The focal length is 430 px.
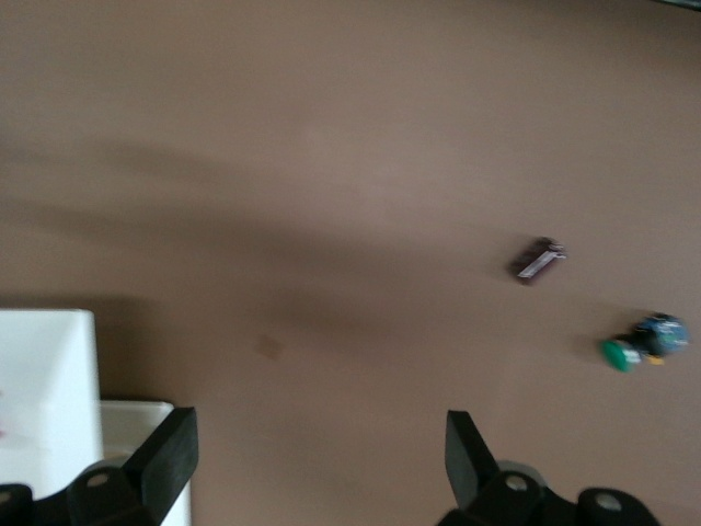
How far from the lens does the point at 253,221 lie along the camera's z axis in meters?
0.480

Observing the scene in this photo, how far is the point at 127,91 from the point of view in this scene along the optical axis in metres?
0.464

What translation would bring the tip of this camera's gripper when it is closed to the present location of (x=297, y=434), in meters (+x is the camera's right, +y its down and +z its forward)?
(-0.058, 0.148, 0.353)

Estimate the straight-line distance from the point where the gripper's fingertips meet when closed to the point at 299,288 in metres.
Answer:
0.331

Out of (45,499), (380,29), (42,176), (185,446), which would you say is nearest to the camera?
(45,499)

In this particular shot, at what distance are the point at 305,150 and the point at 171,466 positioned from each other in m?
0.386

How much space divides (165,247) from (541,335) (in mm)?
445

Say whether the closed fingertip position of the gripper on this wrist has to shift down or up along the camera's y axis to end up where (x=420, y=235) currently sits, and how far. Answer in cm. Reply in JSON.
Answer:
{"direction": "up", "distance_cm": 9.3}

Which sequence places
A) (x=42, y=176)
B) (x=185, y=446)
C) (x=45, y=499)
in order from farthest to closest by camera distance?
(x=42, y=176), (x=185, y=446), (x=45, y=499)

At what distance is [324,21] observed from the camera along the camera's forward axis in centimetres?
44.5

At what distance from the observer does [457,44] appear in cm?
44.3

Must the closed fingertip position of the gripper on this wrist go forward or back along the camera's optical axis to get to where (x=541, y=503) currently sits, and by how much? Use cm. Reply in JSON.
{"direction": "back", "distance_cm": 6.5}

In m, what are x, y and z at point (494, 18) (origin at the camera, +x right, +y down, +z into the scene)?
(0.147, -0.257, 0.438)

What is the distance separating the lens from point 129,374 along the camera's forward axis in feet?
1.682

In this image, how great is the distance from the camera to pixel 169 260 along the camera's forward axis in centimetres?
49.0

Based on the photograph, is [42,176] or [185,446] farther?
[42,176]

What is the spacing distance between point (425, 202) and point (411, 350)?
171 mm

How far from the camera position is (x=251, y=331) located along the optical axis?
0.499 m

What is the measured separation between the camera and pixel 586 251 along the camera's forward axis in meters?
0.469

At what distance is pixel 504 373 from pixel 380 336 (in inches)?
5.96

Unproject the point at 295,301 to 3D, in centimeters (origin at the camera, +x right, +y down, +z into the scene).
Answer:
(-6.7, 4.3, 49.2)

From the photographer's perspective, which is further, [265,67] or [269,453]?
[269,453]

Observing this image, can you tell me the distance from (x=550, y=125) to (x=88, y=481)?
488 millimetres

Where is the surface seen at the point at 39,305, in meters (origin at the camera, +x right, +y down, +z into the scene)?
(-0.376, 0.049, 0.503)

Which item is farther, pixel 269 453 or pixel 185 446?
pixel 269 453

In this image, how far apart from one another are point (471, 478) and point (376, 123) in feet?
1.320

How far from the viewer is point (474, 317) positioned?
1.594 ft
